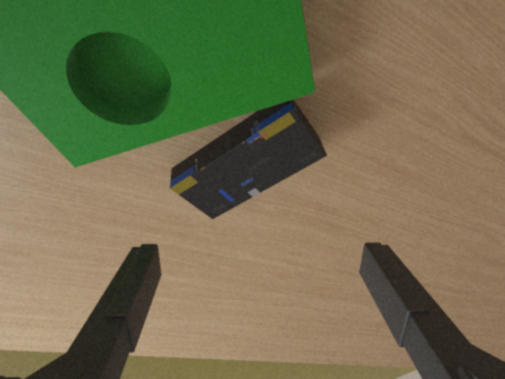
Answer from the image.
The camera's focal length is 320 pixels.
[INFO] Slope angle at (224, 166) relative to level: 0 deg
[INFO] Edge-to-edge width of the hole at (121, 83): 5.0 centimeters
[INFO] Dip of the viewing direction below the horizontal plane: 44 deg
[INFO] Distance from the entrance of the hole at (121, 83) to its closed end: 1.8 centimeters
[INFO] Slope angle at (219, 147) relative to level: 90 deg
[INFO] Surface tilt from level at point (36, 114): 0 deg
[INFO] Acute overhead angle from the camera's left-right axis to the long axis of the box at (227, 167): 35 deg
